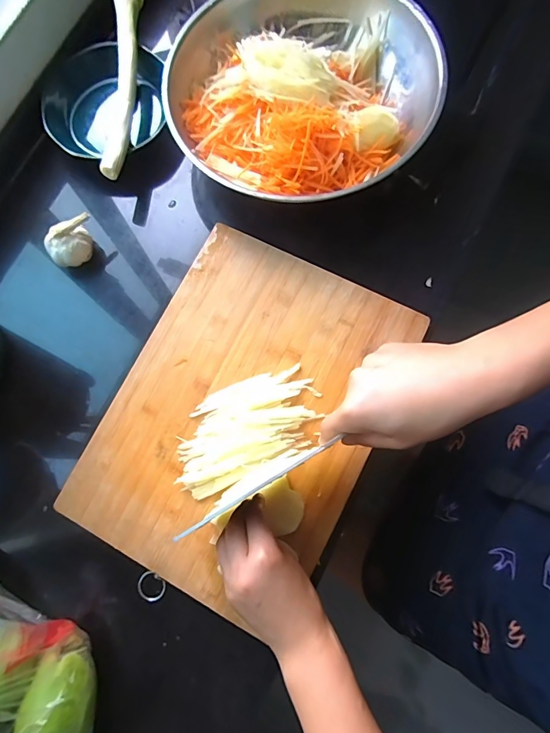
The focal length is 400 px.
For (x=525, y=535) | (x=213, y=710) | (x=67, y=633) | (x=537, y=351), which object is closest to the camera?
(x=537, y=351)

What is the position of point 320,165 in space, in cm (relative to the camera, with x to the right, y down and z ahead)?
(5.1, -22.9, 48.0)

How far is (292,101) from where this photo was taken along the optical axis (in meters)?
0.478

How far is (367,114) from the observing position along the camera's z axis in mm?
487

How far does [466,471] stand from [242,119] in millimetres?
520

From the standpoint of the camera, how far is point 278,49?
1.579ft

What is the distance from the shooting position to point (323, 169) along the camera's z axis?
1.583ft

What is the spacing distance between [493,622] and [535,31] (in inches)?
45.81

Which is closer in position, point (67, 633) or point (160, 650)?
point (67, 633)

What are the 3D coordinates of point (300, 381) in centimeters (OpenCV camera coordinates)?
(2.6, 1.8, 43.2)

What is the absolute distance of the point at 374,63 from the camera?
0.544 meters

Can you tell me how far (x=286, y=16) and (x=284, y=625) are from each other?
2.277 feet

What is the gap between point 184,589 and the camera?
0.384 metres

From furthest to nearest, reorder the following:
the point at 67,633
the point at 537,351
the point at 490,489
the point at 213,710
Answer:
the point at 213,710 > the point at 490,489 > the point at 67,633 > the point at 537,351

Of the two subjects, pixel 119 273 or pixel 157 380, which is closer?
pixel 157 380

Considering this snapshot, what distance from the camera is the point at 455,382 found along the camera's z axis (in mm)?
268

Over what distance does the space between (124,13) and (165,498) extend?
60.4cm

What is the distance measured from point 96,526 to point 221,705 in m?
0.843

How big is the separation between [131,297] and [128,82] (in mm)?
260

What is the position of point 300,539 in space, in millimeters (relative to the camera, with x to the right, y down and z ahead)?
(24, 172, 388)

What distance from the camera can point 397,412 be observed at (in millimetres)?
282

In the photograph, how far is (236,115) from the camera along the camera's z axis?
489 mm
